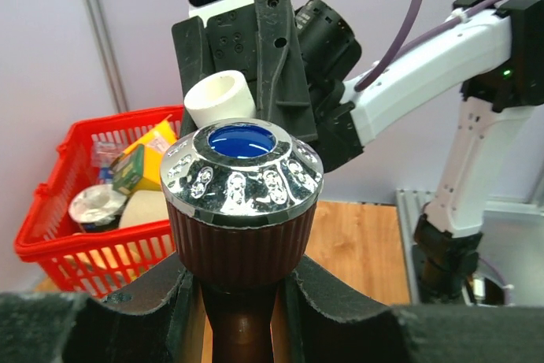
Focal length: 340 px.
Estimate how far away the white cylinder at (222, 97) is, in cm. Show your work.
True size ≈ 3.4 cm
Edges: (184, 105), (250, 92)
Size in the image = √((250 − 184)² + (105 − 92)²) = 67 px
Depth = focal length × true size / size in the image = 340 × 3.4 / 67 = 17.3 cm
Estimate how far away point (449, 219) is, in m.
0.487
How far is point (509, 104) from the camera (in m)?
0.376
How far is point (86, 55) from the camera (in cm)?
80.5
